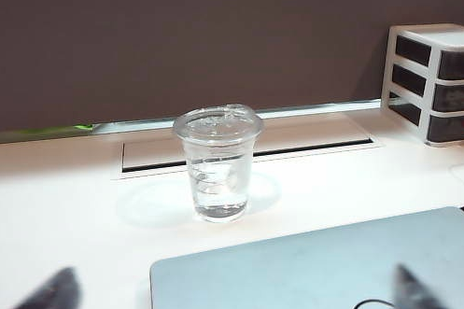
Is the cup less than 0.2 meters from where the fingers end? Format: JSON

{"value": false}

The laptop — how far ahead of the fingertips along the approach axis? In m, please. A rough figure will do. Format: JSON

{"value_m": 0.18}

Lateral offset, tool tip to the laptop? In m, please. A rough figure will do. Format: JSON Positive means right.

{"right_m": 0.06}

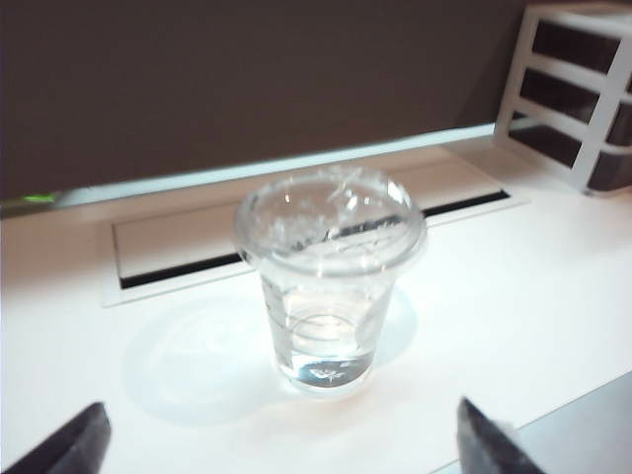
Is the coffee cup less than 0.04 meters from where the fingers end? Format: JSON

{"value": false}

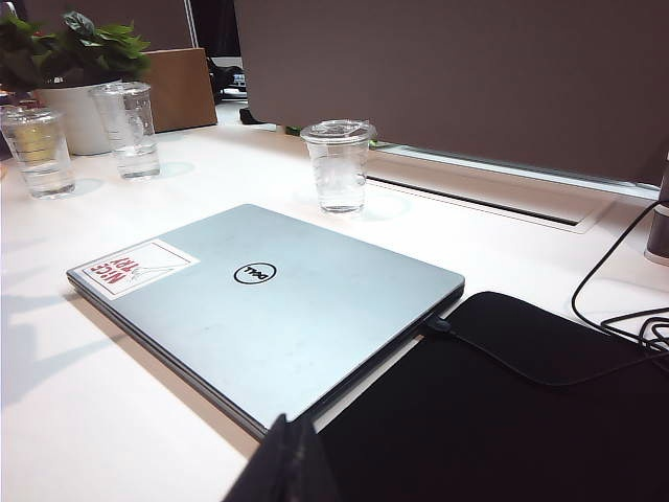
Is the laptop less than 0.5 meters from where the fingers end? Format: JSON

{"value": true}

